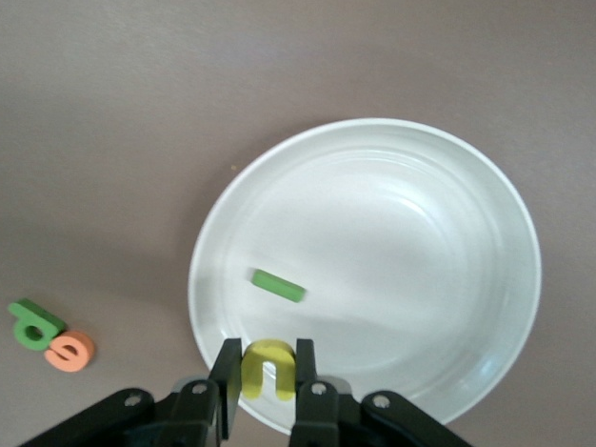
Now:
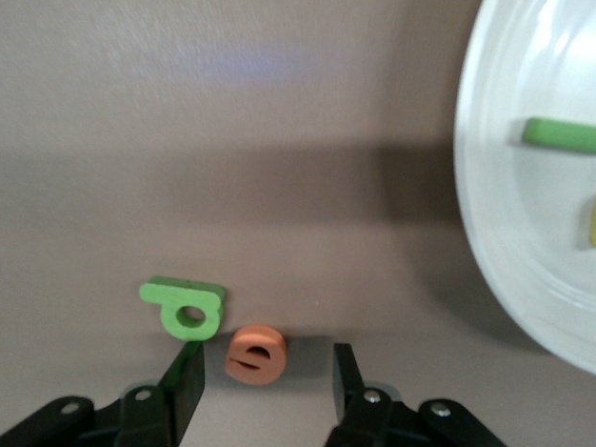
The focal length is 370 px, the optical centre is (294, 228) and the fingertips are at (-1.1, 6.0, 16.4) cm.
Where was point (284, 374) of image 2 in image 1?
[84, 367]
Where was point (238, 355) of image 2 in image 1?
[56, 347]
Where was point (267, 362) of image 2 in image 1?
[74, 357]
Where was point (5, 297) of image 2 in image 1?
out of view
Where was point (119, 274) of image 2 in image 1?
out of view
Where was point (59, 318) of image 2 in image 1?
out of view
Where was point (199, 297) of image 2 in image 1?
[44, 325]
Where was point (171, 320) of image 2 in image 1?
[21, 330]
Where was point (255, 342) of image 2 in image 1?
[70, 343]
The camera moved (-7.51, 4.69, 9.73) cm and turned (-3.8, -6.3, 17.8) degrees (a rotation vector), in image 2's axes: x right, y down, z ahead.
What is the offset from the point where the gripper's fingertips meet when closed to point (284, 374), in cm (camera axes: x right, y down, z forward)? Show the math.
Match in image 1: (84, 367)
Lens distortion: small
Without the rotation = (84, 367) rotated by (3.8, 6.3, -17.8) degrees = (183, 381)
Shift in x = 183 - 284 = -101 px
Pixels from centre = 183 - 294 = -111 px
Depth = (focal length * move right - pixels from centre * move ahead) / shift = (370 * (-7.51) - (-111) * 9.73) / (-101) = (-2778.7 - (-1080.03)) / (-101) = -1698.67 / (-101) = 16.8 cm
Right of the camera = (x - centre x) * depth / focal length = (284 - 294) * 16.8 / 370 = -0.5 cm
Down from the camera = (y - centre y) * depth / focal length = (374 - 228) * 16.8 / 370 = 6.6 cm
Offset = (right, down, depth) - fingertips = (-0.5, 6.6, 16.8) - (-1.1, 6.0, 16.4) = (0.6, 0.6, 0.4) cm
Is that point where the fingertips would close? yes
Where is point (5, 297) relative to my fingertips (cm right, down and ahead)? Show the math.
Match in image 1: out of view, so can't triangulate
Depth by eye: about 15.5 cm
Right of the camera: about -12.3 cm
Down from the camera: about 2.9 cm
Offset = (right, down, depth) - fingertips = (-12.3, 2.9, 15.5) - (-1.1, 6.0, 16.4) = (-11.2, -3.1, -0.9) cm
Is that point where the fingertips would close? no
